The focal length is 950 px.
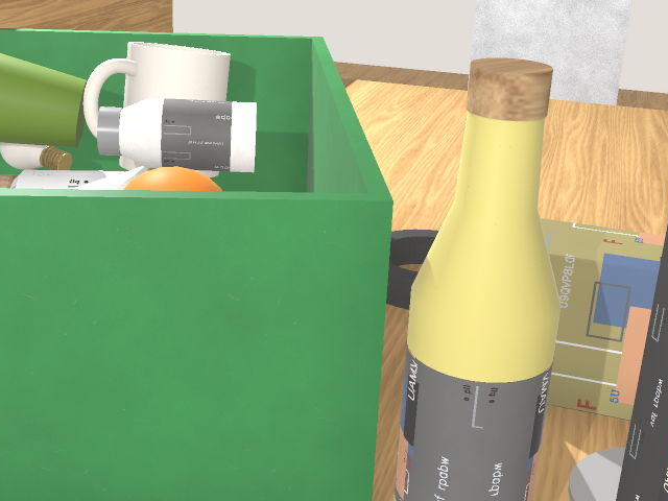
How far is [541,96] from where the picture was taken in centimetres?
34.4

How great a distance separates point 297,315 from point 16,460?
0.471ft

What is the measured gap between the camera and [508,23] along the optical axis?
1.954m

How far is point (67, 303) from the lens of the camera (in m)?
0.396

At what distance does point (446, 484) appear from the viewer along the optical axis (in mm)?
387

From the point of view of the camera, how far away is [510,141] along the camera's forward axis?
34.7 centimetres

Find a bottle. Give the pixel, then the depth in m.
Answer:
(483, 308), 0.358 m

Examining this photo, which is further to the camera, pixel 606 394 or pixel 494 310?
pixel 606 394

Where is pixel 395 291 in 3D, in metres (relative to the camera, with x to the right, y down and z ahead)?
(0.044, 0.030, 0.693)

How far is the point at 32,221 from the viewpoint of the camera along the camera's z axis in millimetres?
382

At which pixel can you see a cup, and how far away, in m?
[7,99], 0.637 m

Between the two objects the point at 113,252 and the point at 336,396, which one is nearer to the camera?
the point at 113,252

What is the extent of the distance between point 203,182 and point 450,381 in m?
0.224

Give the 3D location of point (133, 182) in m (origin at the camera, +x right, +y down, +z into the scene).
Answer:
(-0.114, -0.039, 0.539)

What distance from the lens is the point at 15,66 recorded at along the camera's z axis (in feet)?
2.120

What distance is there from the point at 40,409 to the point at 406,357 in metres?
0.162

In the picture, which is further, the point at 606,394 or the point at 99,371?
the point at 606,394

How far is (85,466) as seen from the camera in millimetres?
427

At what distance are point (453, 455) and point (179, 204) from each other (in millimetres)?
150
